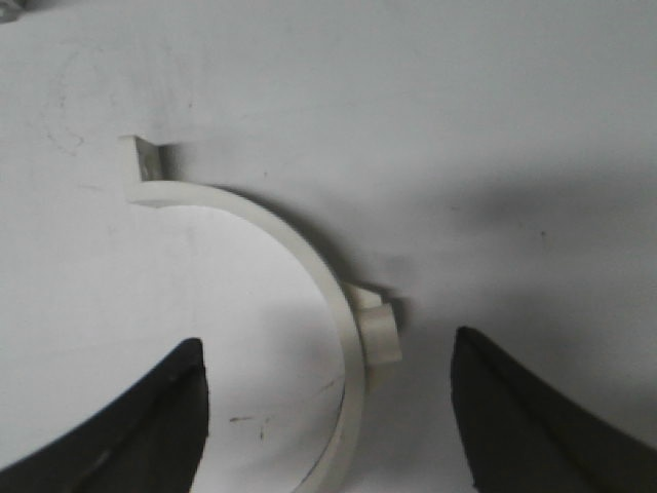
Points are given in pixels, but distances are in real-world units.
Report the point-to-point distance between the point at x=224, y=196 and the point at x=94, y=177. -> Just about 0.056 m.
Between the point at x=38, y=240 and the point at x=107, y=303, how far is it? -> That's roughly 0.033 m.
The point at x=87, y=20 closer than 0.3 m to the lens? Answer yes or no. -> Yes.
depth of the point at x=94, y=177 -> 0.178 m.
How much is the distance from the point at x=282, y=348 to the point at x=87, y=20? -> Approximately 0.135 m.
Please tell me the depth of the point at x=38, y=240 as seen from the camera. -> About 0.178 m.
